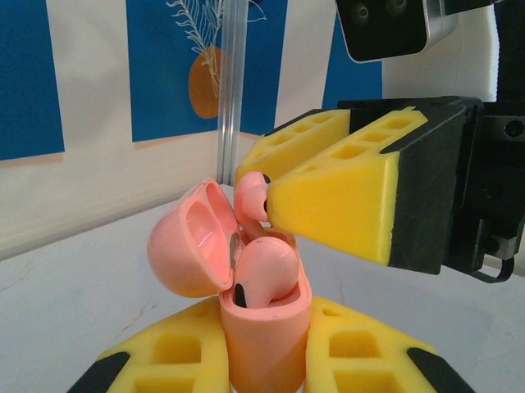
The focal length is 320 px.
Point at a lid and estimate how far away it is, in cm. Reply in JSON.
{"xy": [189, 243], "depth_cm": 6.2}
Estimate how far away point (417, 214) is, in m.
0.099
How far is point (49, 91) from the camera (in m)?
0.461
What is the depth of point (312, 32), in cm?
66.6
